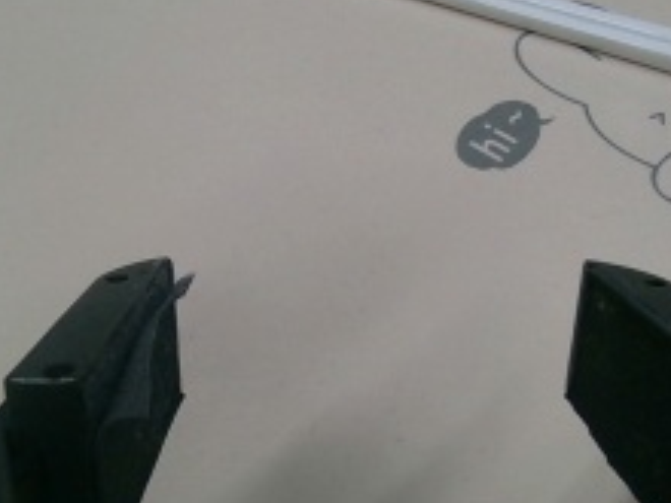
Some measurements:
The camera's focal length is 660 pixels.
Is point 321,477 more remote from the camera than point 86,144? no
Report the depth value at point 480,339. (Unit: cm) 15.3 centimetres
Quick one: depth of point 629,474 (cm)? 8.7 centimetres
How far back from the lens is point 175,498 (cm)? 12.5 centimetres
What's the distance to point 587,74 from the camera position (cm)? 20.6 centimetres
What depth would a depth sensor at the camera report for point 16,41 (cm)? 18.8 centimetres
